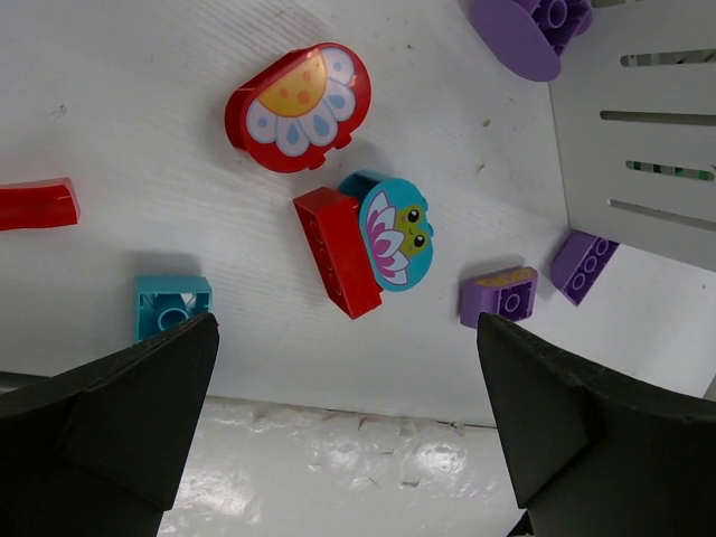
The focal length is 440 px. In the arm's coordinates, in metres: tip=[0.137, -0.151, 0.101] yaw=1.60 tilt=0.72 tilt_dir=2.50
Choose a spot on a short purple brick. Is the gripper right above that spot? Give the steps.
Short purple brick: at (503, 293)
Where the gripper would land: (262, 251)
Error right in the image ~ 0.161 m
Error up in the image ~ -0.051 m
Image right, in the arm's axes = (cos(yaw), sin(yaw)) = (cos(1.60), sin(1.60)) = (-0.029, 1.000)
Image up, in the arm's axes = (-sin(yaw), cos(yaw)) = (-1.000, -0.029)
Move = error right * image right + error up * image up = 0.161 * (-0.029, 1.000) + (-0.051) * (-1.000, -0.029) = (0.046, 0.162) m
Target = tip + move = (0.137, -0.151) + (0.046, 0.162) = (0.183, 0.011) m
Distance to move = sqrt(0.046**2 + 0.162**2) = 0.168 m
Lined up (within 0.02 m)? 0.168 >= 0.02, so no
